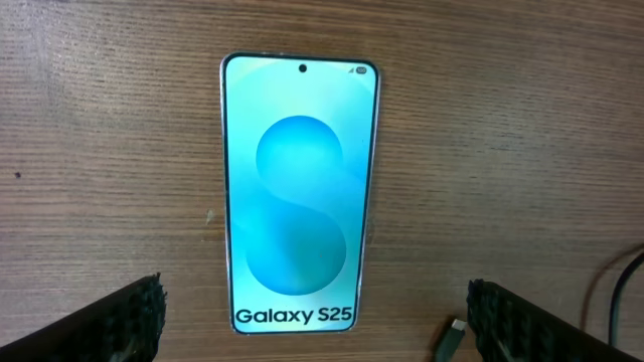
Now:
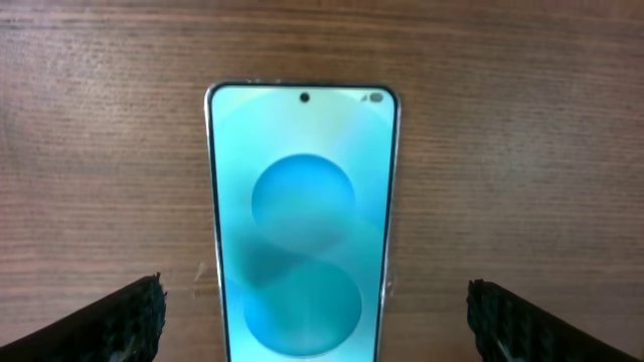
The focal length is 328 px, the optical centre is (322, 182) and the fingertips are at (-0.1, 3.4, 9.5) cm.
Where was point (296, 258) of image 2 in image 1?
[292, 207]
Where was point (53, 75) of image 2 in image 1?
[92, 43]
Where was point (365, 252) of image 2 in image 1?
[350, 203]
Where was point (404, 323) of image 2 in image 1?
[382, 270]
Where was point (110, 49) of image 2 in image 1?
[141, 22]
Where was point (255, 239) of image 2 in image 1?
[258, 189]
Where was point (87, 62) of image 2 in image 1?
[121, 33]
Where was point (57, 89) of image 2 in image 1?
[95, 55]
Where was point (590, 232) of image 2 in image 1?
[538, 194]
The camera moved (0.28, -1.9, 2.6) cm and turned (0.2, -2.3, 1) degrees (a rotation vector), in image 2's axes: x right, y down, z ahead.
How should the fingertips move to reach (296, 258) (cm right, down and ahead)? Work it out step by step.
Same point in image 1: (292, 207)
Lens distortion: small
Without the rotation = (292, 207) rotated by (-0.2, 2.3, -1) degrees = (306, 208)
Parallax in y = 208 - 258 = -50 px
Pixels from centre = 208 - 182 = 26 px
Depth = (focal length * move down - pixels from centre * move ahead) / parallax = (328 * (-1.9) - 26 * 2.6) / (-50) = (-623.2 - 67.6) / (-50) = -690.8 / (-50) = 13.8 cm
Right of the camera = (x - centre x) * depth / focal length = (296 - 322) * 13.8 / 328 = -1.1 cm
Down from the camera = (y - centre y) * depth / focal length = (258 - 182) * 13.8 / 328 = 3.2 cm
Offset = (right, down, depth) - fingertips = (-1.1, 3.2, 13.8) - (-0.1, 3.4, 9.5) = (-1.0, -0.2, 4.3) cm
If I closed now, would that point be between the fingertips? no
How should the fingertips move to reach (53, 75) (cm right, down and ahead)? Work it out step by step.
Same point in image 1: (92, 43)
Lens distortion: small
Without the rotation = (92, 43) rotated by (-0.2, 2.3, -1) degrees = (109, 52)
Parallax in x = 109 - 53 = 56 px
Pixels from centre = 109 - 322 = -213 px
Depth = (focal length * move right - pixels from centre * move ahead) / parallax = (328 * 0.28 - (-213) * 2.6) / 56 = (91.84 - (-553.8)) / 56 = 645.64 / 56 = 11.5 cm
Right of the camera ≈ -9.6 cm
Down from the camera ≈ -3.8 cm
Offset = (right, down, depth) - fingertips = (-9.6, -3.8, 11.5) - (-0.1, 3.4, 9.5) = (-9.5, -7.2, 2.0) cm
If I closed now, would that point be between the fingertips? no
